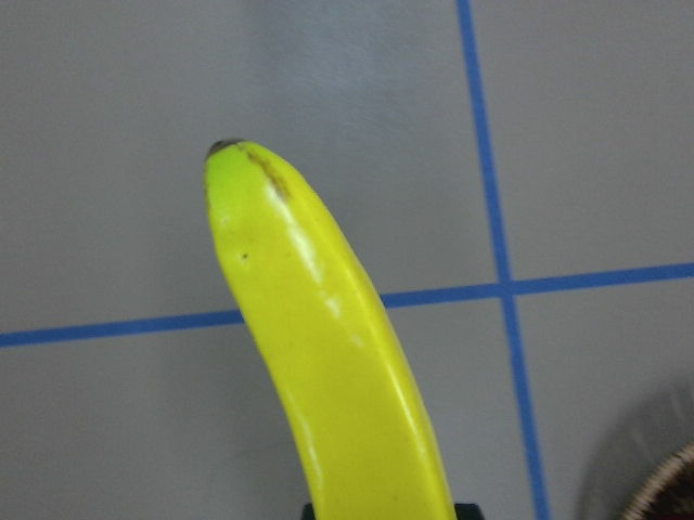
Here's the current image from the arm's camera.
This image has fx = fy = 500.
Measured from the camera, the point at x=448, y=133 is 0.36m away.
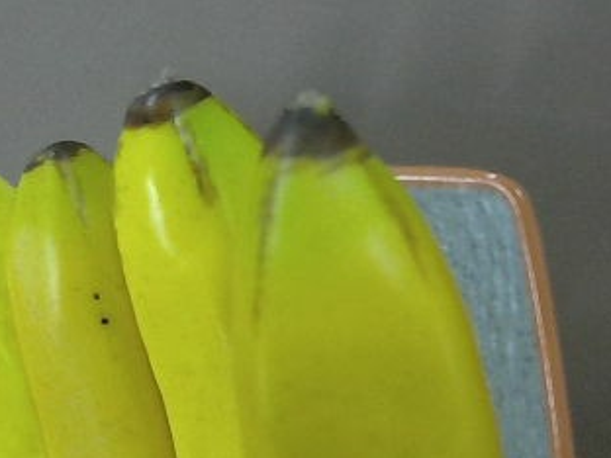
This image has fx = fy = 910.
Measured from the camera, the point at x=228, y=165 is 0.18m away.
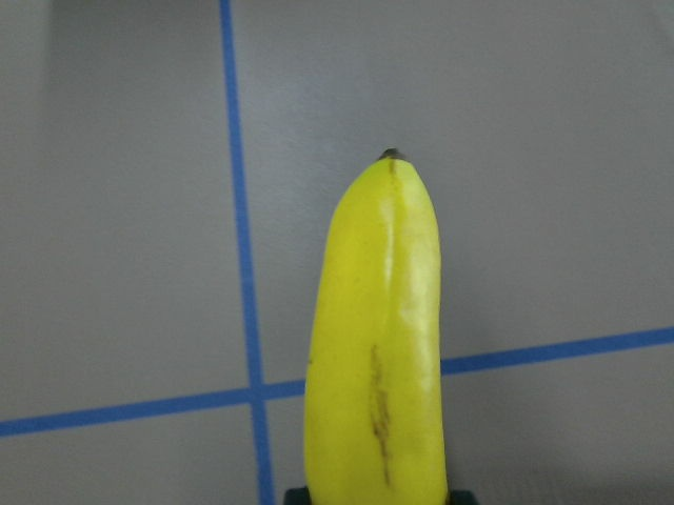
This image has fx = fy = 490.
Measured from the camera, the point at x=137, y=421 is 0.32m away.
